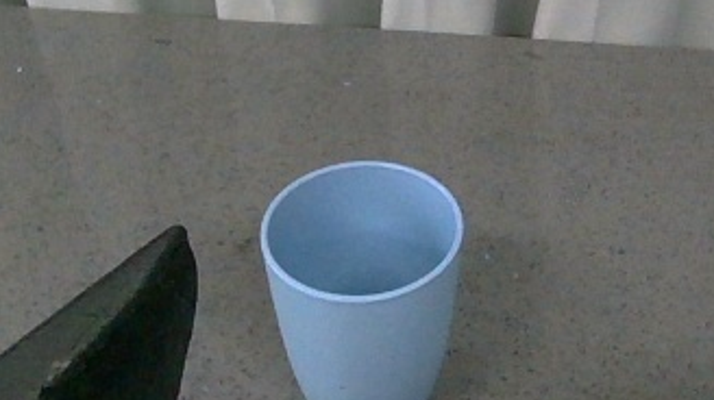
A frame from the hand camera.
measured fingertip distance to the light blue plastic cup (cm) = 29.8
